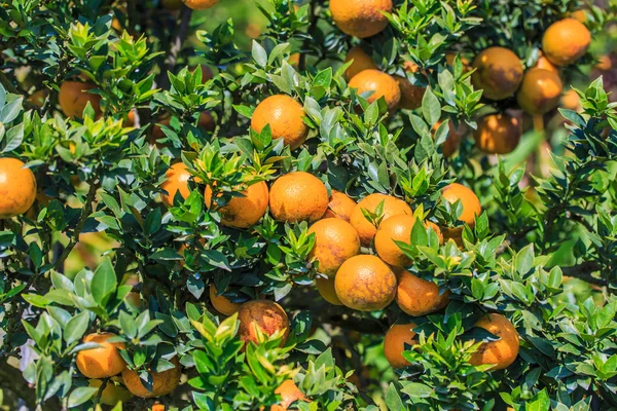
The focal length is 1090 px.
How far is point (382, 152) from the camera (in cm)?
122.8
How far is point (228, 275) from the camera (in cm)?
118.2
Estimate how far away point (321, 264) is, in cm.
116.9
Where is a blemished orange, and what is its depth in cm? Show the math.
Pixel: (243, 206)
Endpoints: (206, 206), (267, 199)
Size in the image = √((267 − 206)² + (206 − 199)²) = 61 px
Real size ≈ 6.6 cm
Distance = focal length × real size ÷ size in the image = 1090 × 6.6 ÷ 61 = 117.9 cm
